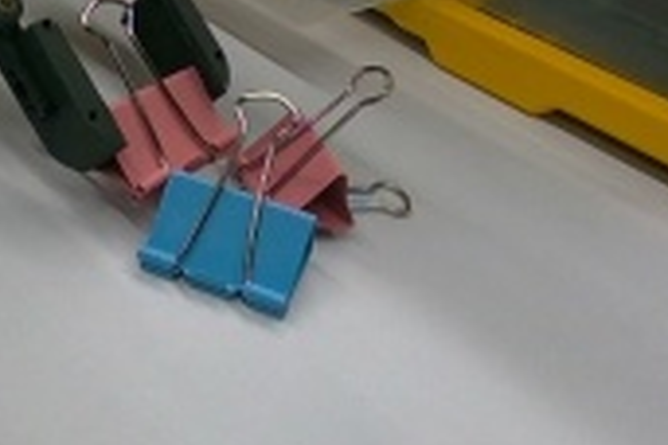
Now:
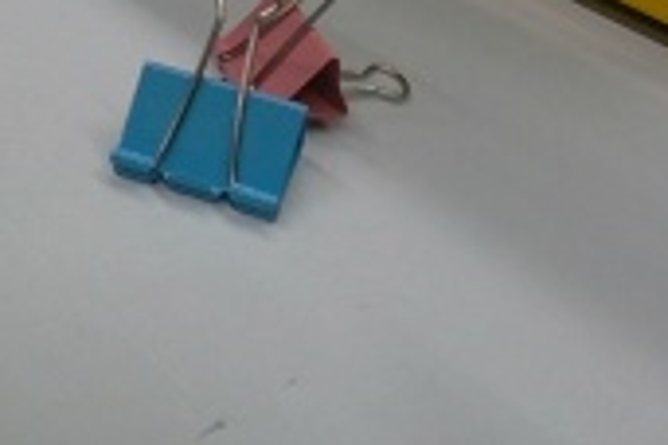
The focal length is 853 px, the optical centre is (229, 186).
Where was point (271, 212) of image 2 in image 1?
[280, 310]
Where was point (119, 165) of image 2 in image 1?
[144, 261]
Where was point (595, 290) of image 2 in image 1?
[575, 396]
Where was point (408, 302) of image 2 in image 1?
[402, 397]
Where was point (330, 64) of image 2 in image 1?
[338, 180]
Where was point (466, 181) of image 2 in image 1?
[460, 291]
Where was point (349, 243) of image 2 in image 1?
[350, 342]
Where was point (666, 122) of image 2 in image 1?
[648, 246]
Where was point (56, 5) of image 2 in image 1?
hidden
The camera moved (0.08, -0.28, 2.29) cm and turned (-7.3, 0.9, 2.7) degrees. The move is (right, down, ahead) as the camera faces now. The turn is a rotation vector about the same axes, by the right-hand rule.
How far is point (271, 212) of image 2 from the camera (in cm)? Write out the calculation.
Same point in image 1: (280, 310)
Lens distortion: small
Without the rotation = (280, 310) rotated by (7.3, -0.9, -2.7) degrees = (269, 198)
Shift in y = 198 − 212 = -14 px
Pixels from centre = 198 − 186 = 12 px
Depth = (focal length × move down − pixels from centre × move ahead) ÷ shift = (853 × (-0.28) − 12 × 2.29) ÷ (-14) = (-238.84 − 27.48) ÷ (-14) = -266.32 ÷ (-14) = 19.0 cm
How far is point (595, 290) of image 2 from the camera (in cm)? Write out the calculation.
Same point in image 1: (575, 396)
Lens distortion: small
Without the rotation = (575, 396) rotated by (7.3, -0.9, -2.7) degrees = (559, 267)
Shift in x = 559 − 595 = -36 px
Pixels from centre = 559 − 229 = 330 px
Depth = (focal length × move right − pixels from centre × move ahead) ÷ shift = (853 × 0.08 − 330 × 2.29) ÷ (-36) = (68.24 − 755.7) ÷ (-36) = -687.46 ÷ (-36) = 19.1 cm
